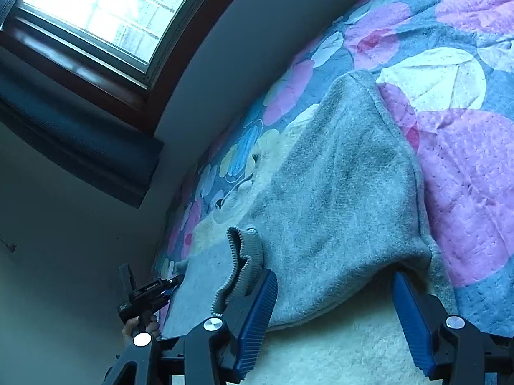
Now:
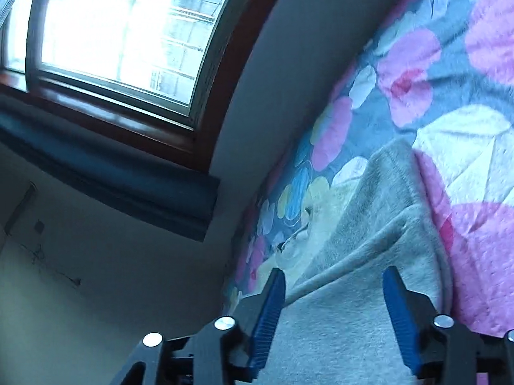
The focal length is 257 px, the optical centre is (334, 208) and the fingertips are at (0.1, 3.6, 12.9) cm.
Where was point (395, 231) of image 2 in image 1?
[359, 131]
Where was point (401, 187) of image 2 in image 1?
[364, 96]
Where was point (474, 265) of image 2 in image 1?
[446, 154]
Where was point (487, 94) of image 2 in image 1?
[451, 40]
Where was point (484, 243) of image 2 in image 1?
[454, 136]
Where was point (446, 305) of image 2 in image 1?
[420, 202]
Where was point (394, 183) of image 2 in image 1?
[357, 94]
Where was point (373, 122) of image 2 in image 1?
[334, 74]
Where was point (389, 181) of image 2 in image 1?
[352, 94]
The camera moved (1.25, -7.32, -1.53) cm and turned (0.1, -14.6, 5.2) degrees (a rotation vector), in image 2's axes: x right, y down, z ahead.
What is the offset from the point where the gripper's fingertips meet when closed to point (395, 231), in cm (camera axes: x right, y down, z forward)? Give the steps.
In image 1: (359, 131)
Lens distortion: small
Corrected for the turn = (359, 131) rotated by (-0.1, 14.6, -5.2) degrees = (420, 122)
Disparity in y = 122 - 231 = -109 px
Pixels from centre = 122 - 208 = -86 px
Depth = (focal length · move down - pixels from centre · move ahead) / disparity = (257 · (-7.32) - (-86) · (-1.53)) / (-109) = (-1881.24 - 131.58) / (-109) = -2012.82 / (-109) = 18.5 cm
Right of the camera = (x - centre x) · depth / focal length = (395 - 334) · 18.5 / 257 = 4.4 cm
Down from the camera = (y - centre y) · depth / focal length = (231 - 208) · 18.5 / 257 = 1.7 cm
From the fingertips = (right, down, depth) - fingertips = (4.4, 1.7, 18.5) - (0.1, 3.6, 12.9) = (4.3, -1.9, 5.6) cm
Is that point where the fingertips would close? no
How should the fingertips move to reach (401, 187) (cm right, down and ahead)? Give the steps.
In image 1: (364, 96)
Lens distortion: too large to triangulate
Depth ≈ 18.8 cm
Right of the camera = (x - centre x) · depth / focal length = (401 - 334) · 18.8 / 257 = 4.9 cm
Down from the camera = (y - centre y) · depth / focal length = (187 - 208) · 18.8 / 257 = -1.5 cm
From the fingertips = (right, down, depth) - fingertips = (4.9, -1.5, 18.8) - (0.1, 3.6, 12.9) = (4.8, -5.1, 5.9) cm
Is that point where the fingertips would close? no
